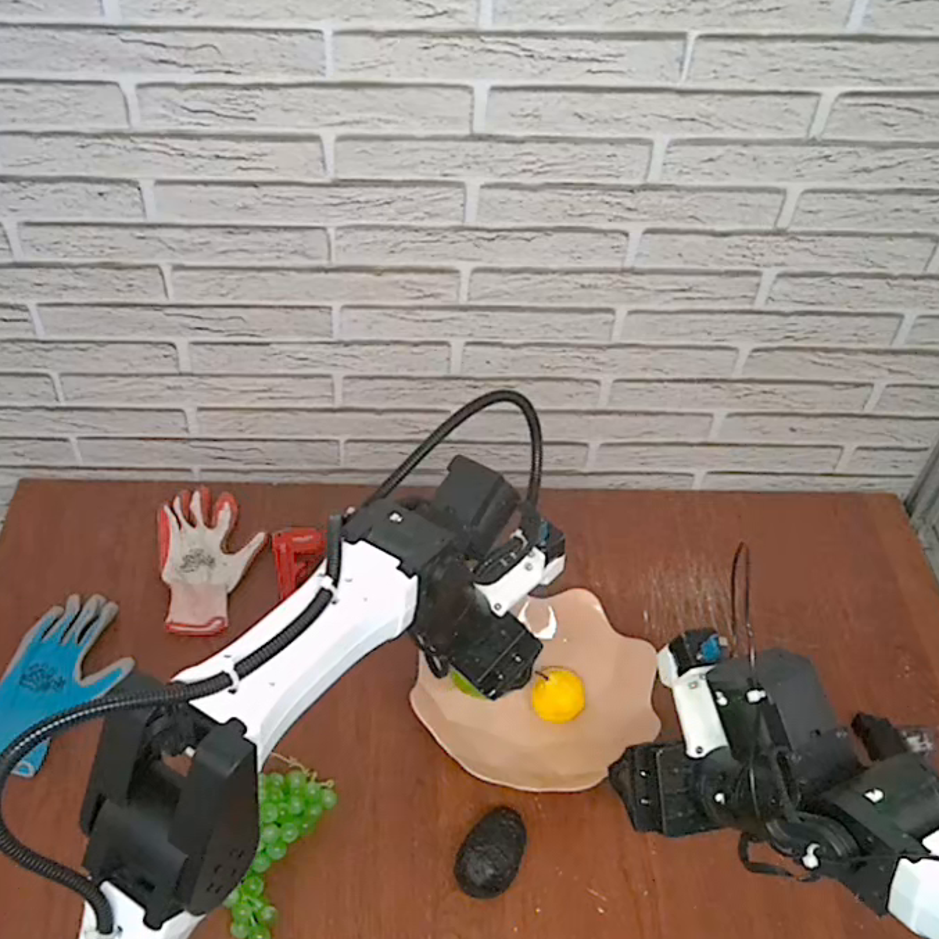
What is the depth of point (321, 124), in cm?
93.0
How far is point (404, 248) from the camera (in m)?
1.034
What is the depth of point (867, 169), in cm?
97.0
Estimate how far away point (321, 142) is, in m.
0.947
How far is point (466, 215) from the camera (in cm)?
100.2
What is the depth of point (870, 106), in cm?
92.3
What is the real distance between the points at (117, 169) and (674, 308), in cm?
59.2
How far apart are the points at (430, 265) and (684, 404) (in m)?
0.362
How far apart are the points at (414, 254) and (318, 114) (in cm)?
17.0
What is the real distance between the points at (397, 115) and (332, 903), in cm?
72.5
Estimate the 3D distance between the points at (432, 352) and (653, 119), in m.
0.327
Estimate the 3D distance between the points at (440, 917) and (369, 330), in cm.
62.2
